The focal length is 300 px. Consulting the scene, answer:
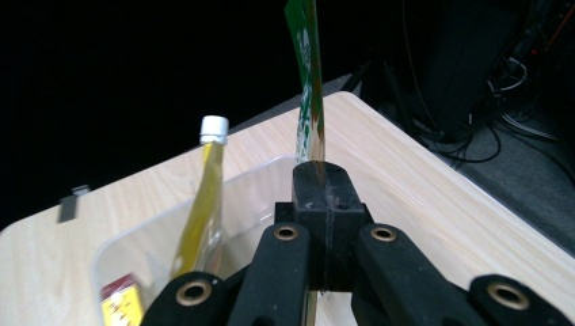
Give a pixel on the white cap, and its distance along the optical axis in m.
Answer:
(213, 128), 0.227 m

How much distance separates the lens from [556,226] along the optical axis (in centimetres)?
112.9

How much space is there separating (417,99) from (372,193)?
3.738ft

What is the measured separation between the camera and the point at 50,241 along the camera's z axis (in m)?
0.384

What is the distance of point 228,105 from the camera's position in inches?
40.95

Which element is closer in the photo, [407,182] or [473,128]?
[407,182]

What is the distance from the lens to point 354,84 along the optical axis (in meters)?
1.414

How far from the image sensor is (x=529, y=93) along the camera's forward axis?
1435mm

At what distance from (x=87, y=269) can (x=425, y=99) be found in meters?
1.408

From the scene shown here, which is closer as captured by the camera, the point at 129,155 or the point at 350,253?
the point at 350,253

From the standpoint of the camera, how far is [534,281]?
330 millimetres

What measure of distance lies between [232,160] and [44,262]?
0.894ft

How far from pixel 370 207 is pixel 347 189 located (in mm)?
333

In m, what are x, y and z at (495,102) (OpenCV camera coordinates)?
(0.988, -0.288, 1.388)

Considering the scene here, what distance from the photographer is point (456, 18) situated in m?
1.108

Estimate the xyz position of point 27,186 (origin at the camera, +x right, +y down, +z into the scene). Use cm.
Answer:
(-73.7, 6.7, 83.1)

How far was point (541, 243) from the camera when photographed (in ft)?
1.181

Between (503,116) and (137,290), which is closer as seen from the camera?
(137,290)
